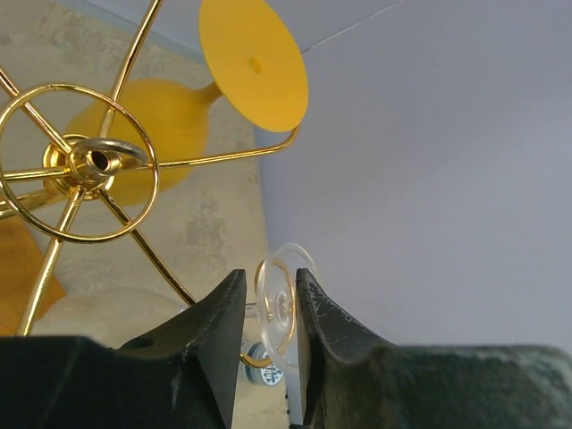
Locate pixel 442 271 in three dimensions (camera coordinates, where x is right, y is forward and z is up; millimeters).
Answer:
(238, 540, -84)

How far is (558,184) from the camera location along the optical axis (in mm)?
457

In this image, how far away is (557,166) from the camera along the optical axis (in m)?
0.457

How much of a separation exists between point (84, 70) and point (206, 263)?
0.316 metres

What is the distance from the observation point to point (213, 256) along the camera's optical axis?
571 mm

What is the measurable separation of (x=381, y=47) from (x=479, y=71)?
0.167m

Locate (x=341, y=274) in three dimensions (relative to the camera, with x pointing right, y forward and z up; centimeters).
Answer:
(9.4, 63.9, -10.5)

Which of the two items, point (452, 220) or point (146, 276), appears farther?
point (452, 220)

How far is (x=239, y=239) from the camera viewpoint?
0.625 m

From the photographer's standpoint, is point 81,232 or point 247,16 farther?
point 81,232

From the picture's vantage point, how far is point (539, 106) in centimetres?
46.4

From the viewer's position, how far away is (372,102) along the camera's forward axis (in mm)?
601

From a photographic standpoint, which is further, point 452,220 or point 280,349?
point 452,220

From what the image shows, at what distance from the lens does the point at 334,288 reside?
2.123ft

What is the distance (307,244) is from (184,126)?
49.0 centimetres

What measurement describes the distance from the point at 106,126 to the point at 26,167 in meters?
0.333

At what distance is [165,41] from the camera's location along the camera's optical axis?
0.563 m

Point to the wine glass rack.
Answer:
(89,165)
